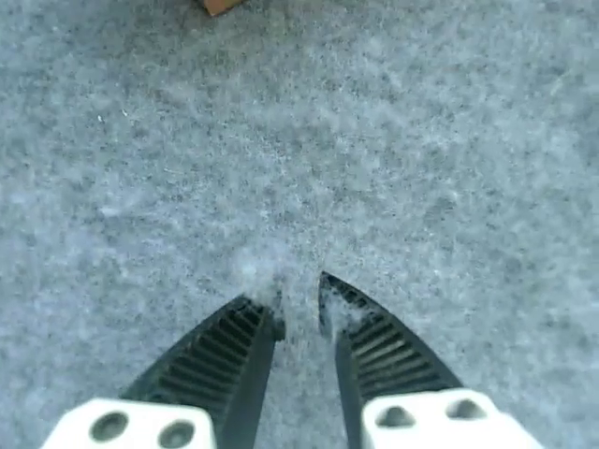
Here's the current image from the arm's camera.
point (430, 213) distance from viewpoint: 13 cm
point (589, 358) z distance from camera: 13 cm
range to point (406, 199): 14 cm
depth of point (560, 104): 14 cm
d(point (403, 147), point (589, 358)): 9 cm
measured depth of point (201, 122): 14 cm
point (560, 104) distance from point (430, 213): 5 cm
